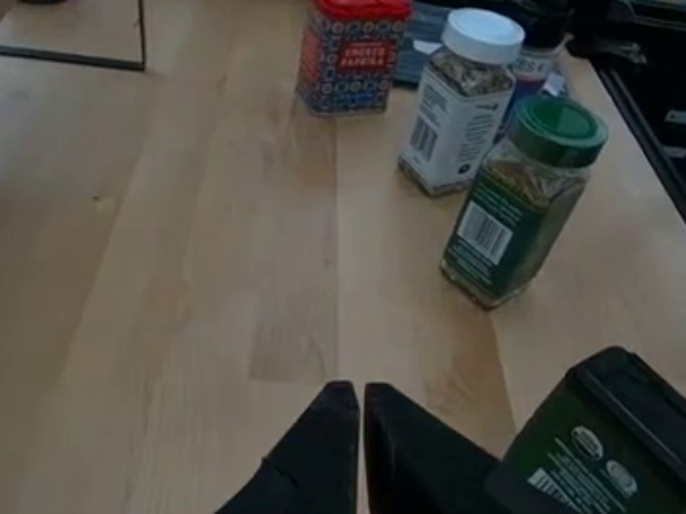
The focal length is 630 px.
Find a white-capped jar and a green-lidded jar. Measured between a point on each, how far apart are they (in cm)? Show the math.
White-capped jar: pixel (466, 82), depth ~ 36.3 cm
Green-lidded jar: pixel (531, 178), depth ~ 29.7 cm
Gap in the image plane ~ 6.9 cm
Depth gap = 36.3 - 29.7 = 6.6 cm
Distance = sqrt(gap in the image plane**2 + depth gap**2) = sqrt(6.9**2 + 6.6**2) = 9.5 cm
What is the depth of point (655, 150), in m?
0.50
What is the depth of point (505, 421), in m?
0.30
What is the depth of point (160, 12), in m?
0.55
